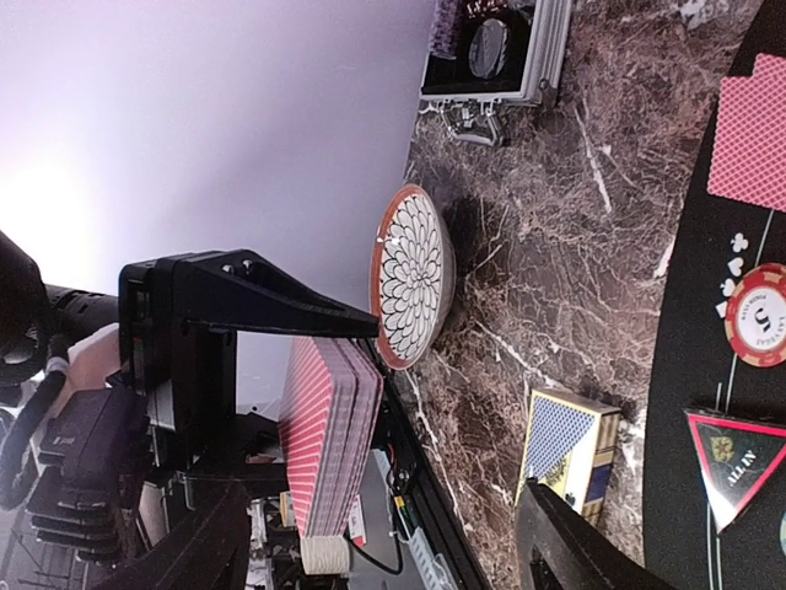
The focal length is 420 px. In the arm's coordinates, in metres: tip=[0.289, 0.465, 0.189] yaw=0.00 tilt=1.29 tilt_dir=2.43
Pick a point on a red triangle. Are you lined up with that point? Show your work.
Red triangle: pixel (727, 445)
Where the gripper would land if lowered straight down: (383, 509)
Offset right in the picture ≈ 0.012 m
Offset up in the picture ≈ -0.006 m (measured parallel to the ground, though from here the point appears above the landing spot)
Picture right, in the arm's axes = (cos(yaw), sin(yaw)) = (cos(0.00), sin(0.00)) = (1.000, 0.000)
Picture up, in the arm's axes = (-sin(yaw), cos(yaw)) = (0.000, 1.000)
Move = offset right * picture right + offset up * picture up = 0.012 * (1.000, 0.000) + (-0.006) * (0.000, 1.000) = (0.012, -0.006) m
Goal = tip + move = (0.289, 0.465) + (0.012, -0.006) = (0.301, 0.459) m
Distance to move = sqrt(0.012^2 + (-0.006)^2) = 0.013 m
Lined up (within 0.02 m)? 0.013 < 0.02, so yes
